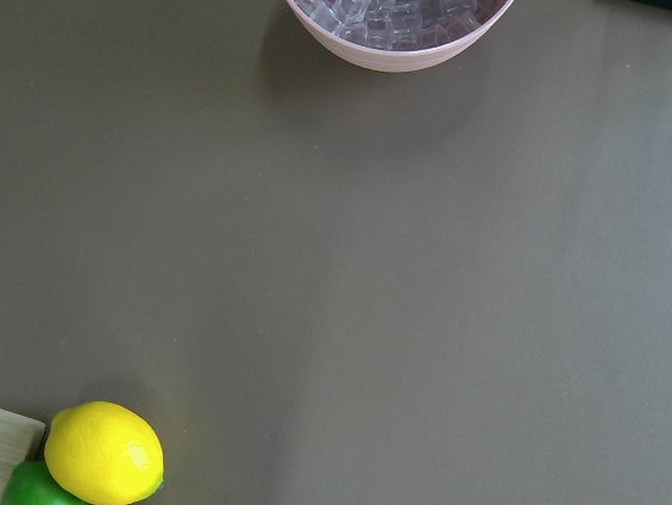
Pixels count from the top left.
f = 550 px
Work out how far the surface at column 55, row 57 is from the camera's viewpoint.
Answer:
Approx. 496 mm.
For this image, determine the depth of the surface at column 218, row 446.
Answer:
Approx. 446 mm.
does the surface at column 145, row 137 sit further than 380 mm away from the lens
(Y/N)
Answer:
Y.
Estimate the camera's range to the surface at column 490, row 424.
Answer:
Approx. 440 mm.
